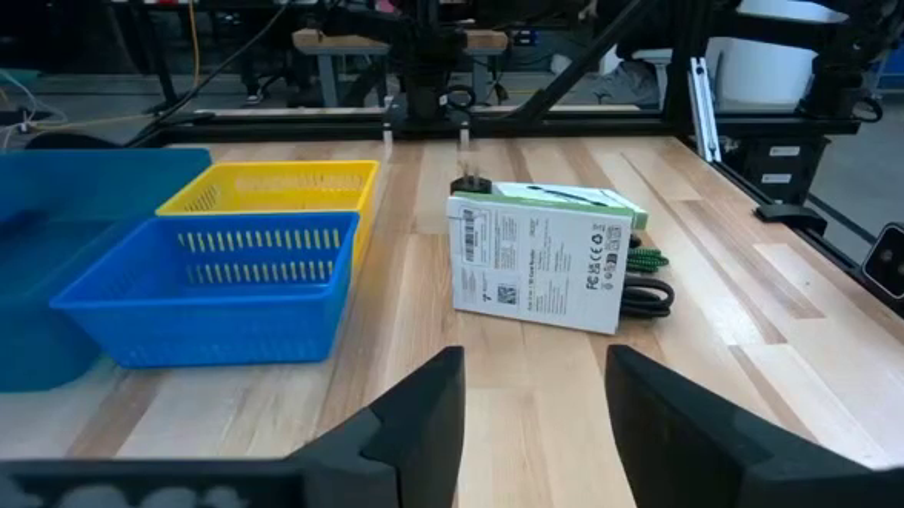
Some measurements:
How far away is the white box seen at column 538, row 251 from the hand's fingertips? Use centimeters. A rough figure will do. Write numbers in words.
twenty-two centimetres
